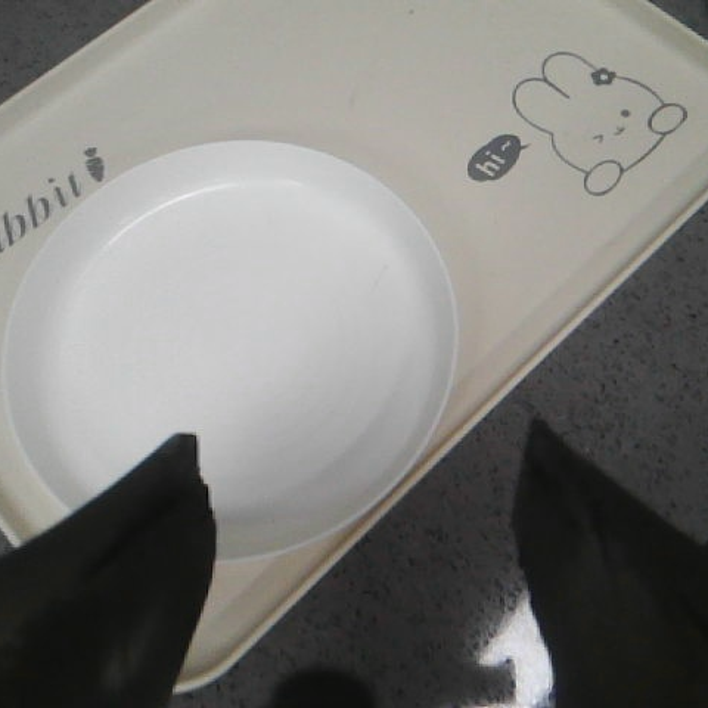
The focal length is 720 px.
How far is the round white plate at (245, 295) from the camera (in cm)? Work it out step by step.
True size ~ 18.1 cm
Opposite edges: (27, 276), (441, 411)
Size in pixels = sqrt((441 - 27)**2 + (411 - 276)**2) = 435 px
Distance from the camera = focal length * true size / size in pixels = 720 * 18.1 / 435 = 30.0 cm
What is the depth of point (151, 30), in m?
0.375
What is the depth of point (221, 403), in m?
0.299
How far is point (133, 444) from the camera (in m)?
0.294
